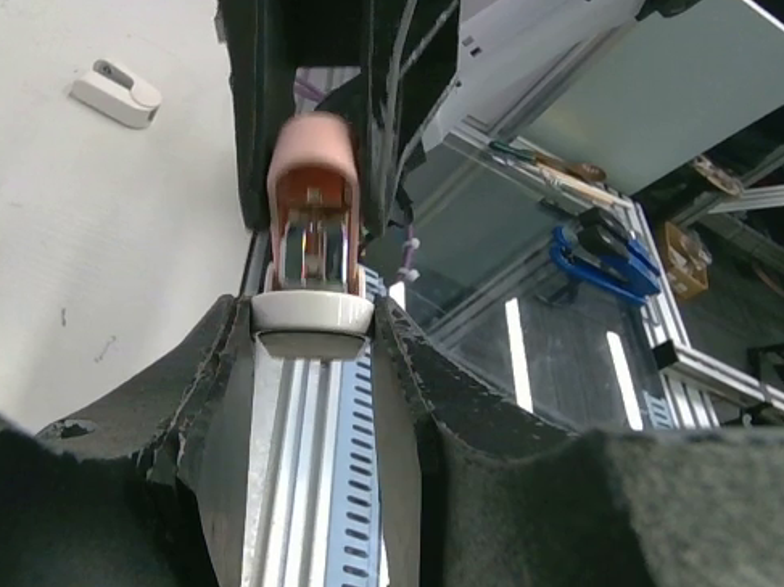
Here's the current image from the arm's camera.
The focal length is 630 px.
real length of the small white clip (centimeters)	6.1
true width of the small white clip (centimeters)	4.1
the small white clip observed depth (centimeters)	50.7
